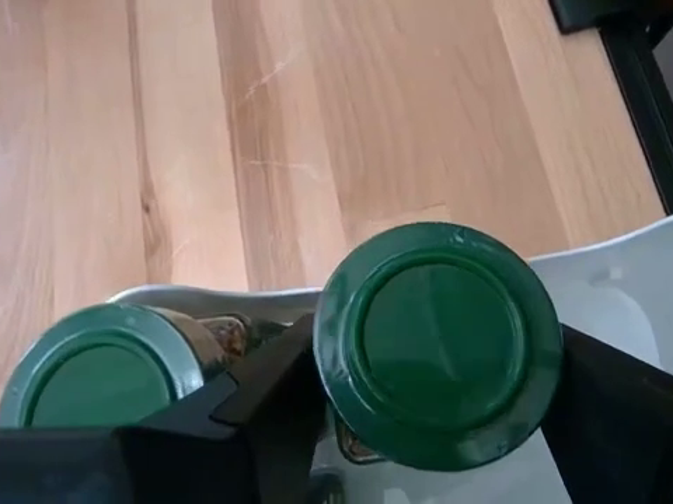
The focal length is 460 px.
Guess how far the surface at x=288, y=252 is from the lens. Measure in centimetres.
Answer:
The surface at x=288, y=252 appears at a camera distance of 20.8 centimetres.
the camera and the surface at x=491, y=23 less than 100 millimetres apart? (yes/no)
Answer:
No
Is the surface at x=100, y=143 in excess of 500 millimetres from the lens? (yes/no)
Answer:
No
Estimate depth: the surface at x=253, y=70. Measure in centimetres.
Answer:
The distance from the camera to the surface at x=253, y=70 is 23.2 centimetres.
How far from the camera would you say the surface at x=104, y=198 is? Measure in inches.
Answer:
Along the camera's viewing axis, the surface at x=104, y=198 is 9.1 inches out.
